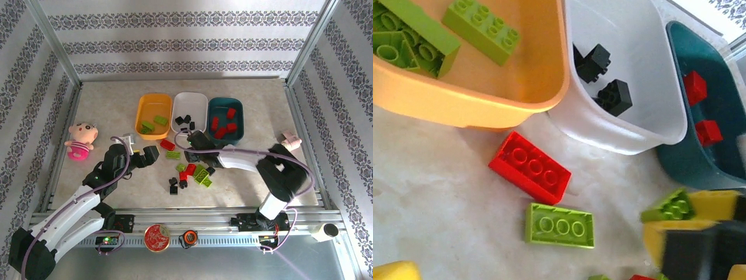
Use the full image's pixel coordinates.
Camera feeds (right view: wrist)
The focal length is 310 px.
Relative to the gripper's current aim, how far over and up or down is the orange-yellow bin at (483,103)? Roughly is fine.
Answer:
2 inches left, then 1 inch up
From the wrist camera view, how far is the teal bin at (693,161) from the fingertips? Roughly is fine.
Answer:
12 inches
Forward gap along the approach axis between gripper tips and the orange-yellow bin at (483,103)? Roughly is fine.
Answer:
5 inches
